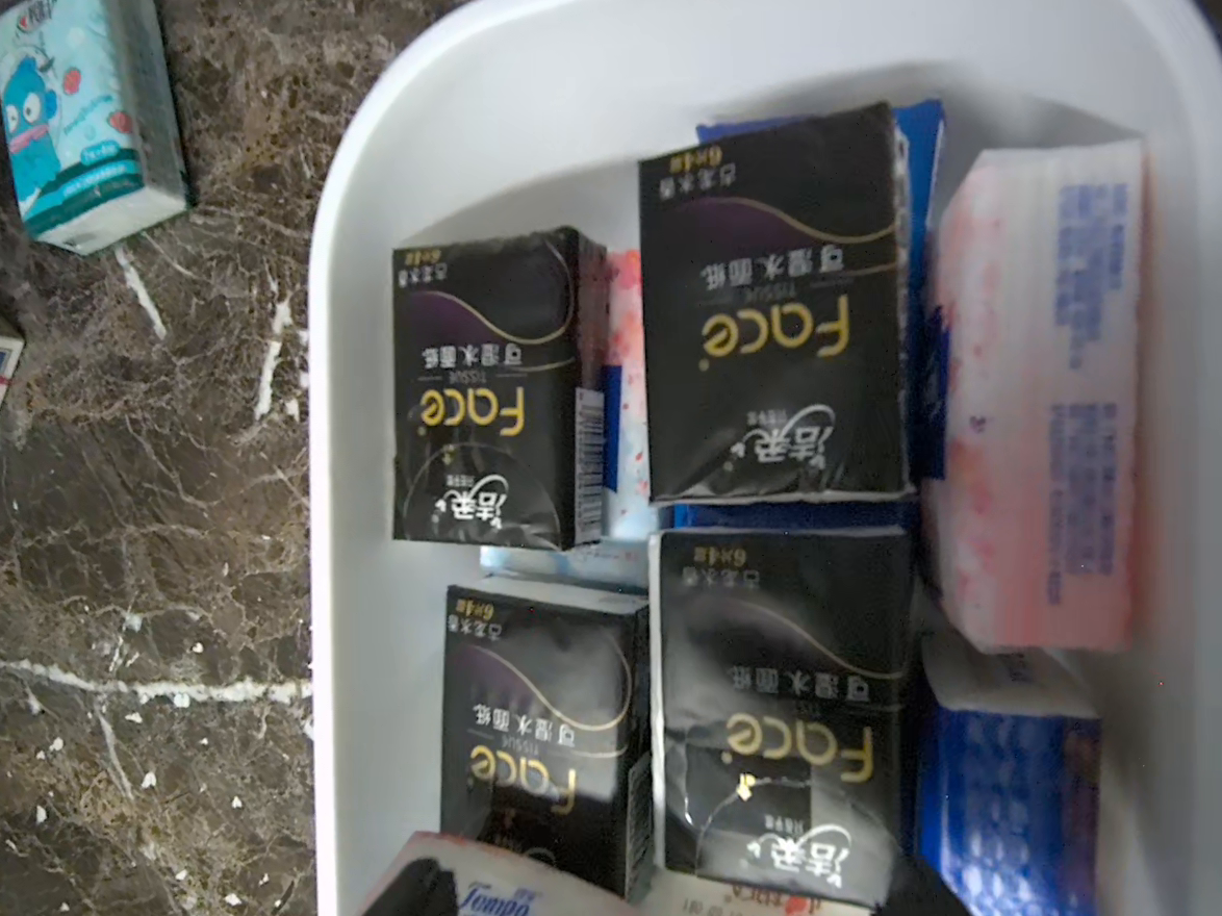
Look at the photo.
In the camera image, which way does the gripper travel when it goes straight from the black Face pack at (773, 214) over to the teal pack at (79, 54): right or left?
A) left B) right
A

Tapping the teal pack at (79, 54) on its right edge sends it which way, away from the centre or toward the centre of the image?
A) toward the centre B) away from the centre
B

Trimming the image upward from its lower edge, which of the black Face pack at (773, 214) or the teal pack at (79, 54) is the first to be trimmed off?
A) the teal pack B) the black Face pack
B

